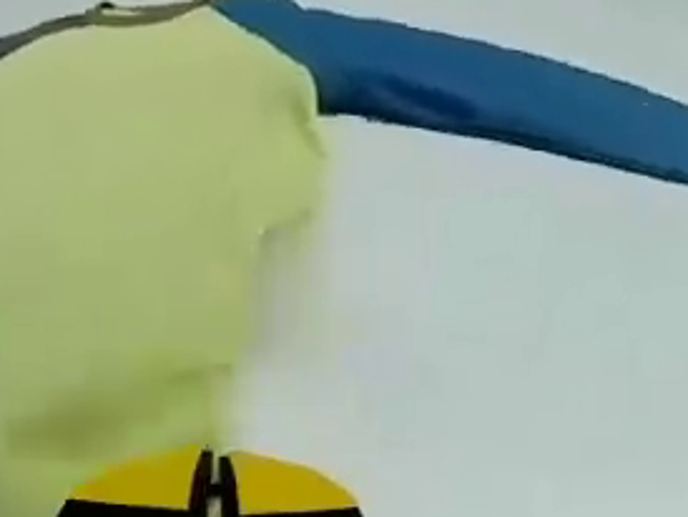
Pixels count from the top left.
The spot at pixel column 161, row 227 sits 20.7 cm from the camera.
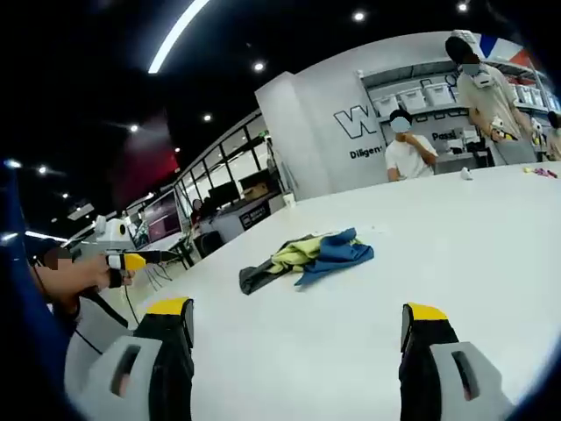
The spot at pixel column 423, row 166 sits 119.5 cm from the camera.
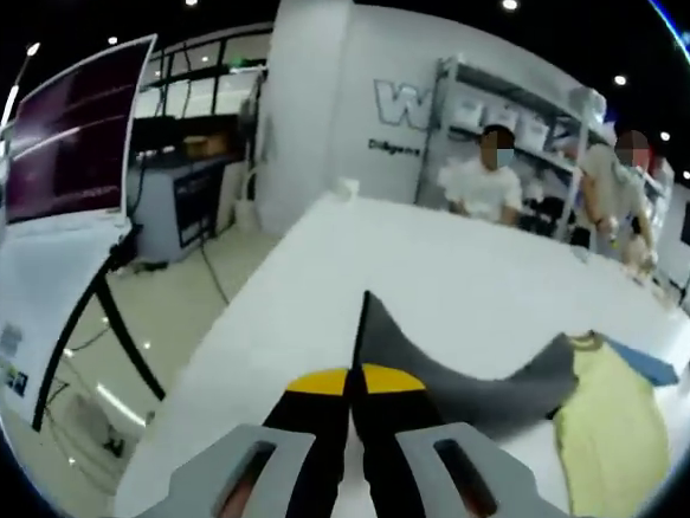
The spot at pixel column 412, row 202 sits 260.8 cm from the camera.
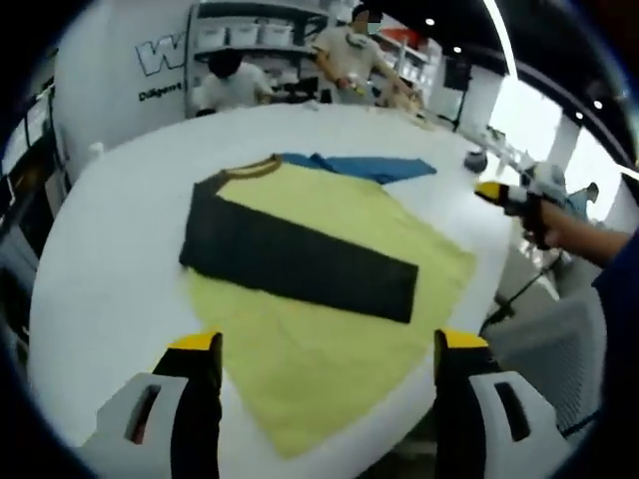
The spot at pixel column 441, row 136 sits 113.8 cm from the camera.
